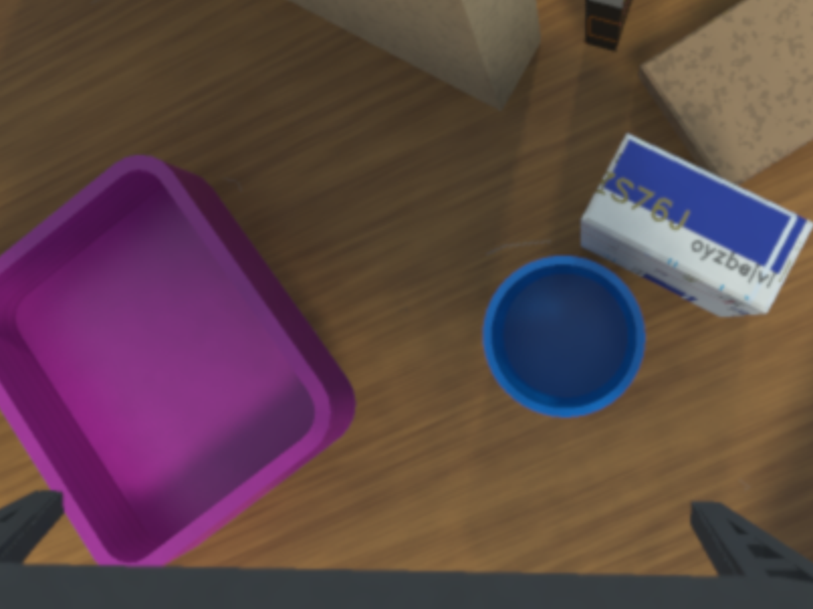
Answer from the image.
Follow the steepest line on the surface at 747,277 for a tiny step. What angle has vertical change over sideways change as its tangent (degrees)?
Around 0°
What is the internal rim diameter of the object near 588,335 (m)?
Around 0.03 m
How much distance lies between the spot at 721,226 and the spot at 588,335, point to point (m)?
Around 0.05 m
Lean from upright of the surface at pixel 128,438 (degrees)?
Around 90°
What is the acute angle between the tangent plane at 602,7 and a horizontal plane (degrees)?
Around 90°
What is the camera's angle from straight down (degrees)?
Around 11°
